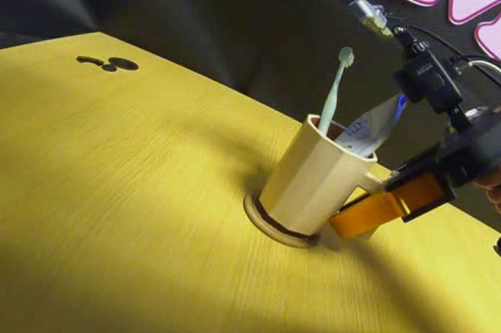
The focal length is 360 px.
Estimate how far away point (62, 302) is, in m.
0.19
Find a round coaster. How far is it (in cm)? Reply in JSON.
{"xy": [261, 220], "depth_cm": 34.9}
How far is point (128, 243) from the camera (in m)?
0.25
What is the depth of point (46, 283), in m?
0.19
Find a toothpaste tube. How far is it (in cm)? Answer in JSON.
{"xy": [363, 135], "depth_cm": 30.8}
